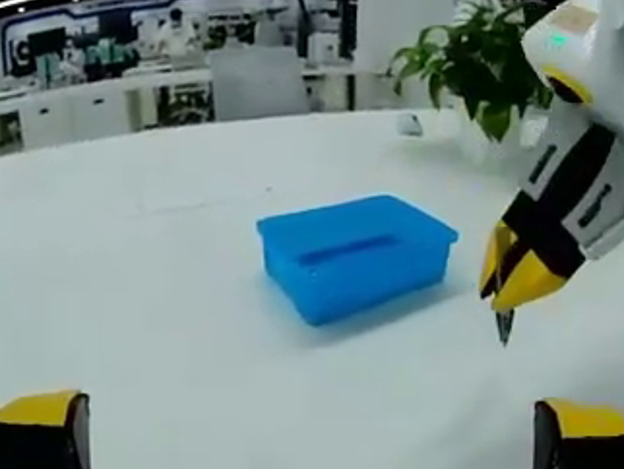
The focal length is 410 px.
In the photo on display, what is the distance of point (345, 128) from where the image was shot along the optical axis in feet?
3.299

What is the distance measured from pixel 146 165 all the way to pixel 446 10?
9.552ft

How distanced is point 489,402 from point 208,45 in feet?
17.377

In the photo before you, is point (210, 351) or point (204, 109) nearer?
point (210, 351)

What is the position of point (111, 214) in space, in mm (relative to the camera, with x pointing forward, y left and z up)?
(552, 296, 26)

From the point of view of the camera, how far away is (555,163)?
201mm

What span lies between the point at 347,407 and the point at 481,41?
0.668 m

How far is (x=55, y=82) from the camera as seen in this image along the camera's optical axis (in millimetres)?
4281

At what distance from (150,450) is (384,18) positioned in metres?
3.688

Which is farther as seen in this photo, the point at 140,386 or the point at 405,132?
the point at 405,132

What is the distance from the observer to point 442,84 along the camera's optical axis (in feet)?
2.403

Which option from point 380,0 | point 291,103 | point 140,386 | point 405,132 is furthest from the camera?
point 380,0

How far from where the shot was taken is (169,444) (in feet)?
0.761

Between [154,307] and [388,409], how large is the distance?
23.2cm

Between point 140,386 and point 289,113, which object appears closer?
point 140,386

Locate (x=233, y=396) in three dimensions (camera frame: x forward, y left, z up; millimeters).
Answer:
(274, 56, -117)

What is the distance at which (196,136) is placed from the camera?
96.2 cm

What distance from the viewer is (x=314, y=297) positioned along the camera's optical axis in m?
0.328

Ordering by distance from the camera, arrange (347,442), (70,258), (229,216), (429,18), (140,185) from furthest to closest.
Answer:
(429,18) > (140,185) > (229,216) > (70,258) > (347,442)

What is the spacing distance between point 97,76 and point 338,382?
5.453 metres

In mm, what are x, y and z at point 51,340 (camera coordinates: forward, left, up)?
(308, 235, -101)

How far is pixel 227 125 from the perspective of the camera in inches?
41.81

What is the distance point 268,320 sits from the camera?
353 mm
